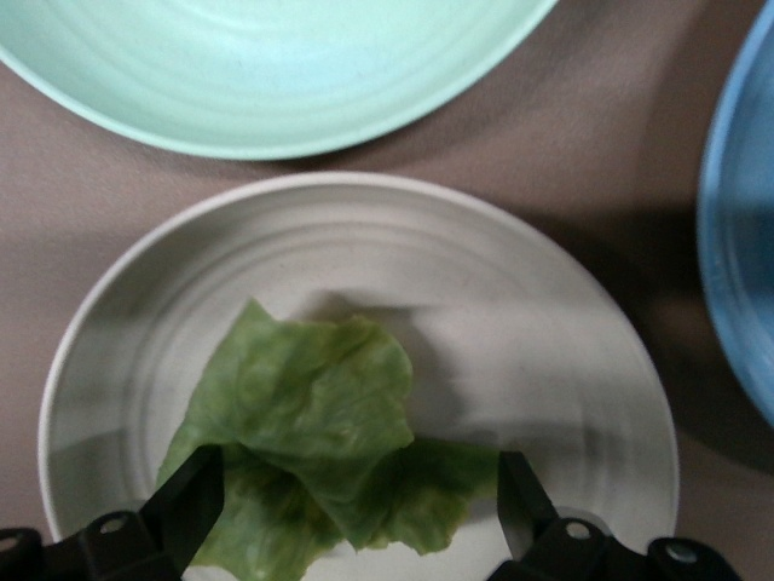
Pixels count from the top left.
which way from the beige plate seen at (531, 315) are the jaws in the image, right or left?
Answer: left
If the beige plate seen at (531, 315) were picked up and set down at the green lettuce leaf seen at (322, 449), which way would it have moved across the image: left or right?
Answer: left
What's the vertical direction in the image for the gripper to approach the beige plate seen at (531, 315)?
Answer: up
